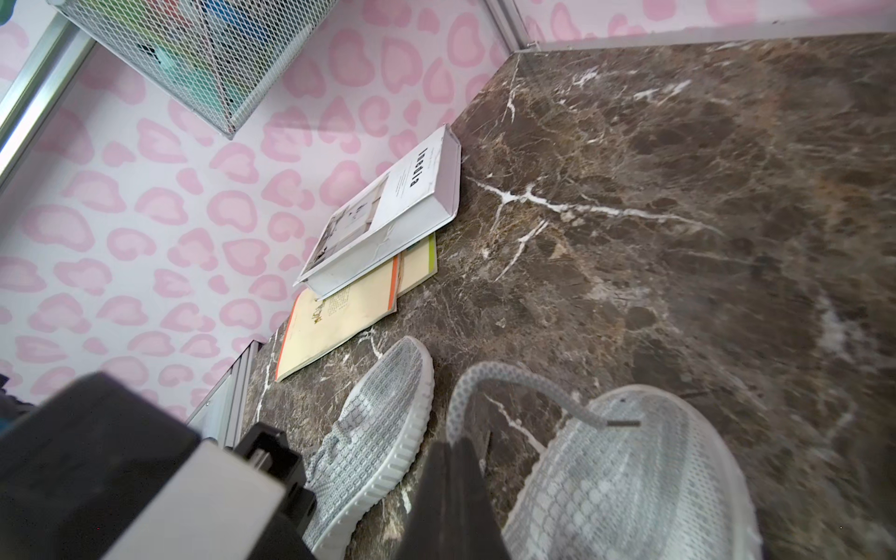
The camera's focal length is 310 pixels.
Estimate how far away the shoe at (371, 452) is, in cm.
24.5
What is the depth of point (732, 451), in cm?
14.8
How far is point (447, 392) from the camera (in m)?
0.27
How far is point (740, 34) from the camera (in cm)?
26.2
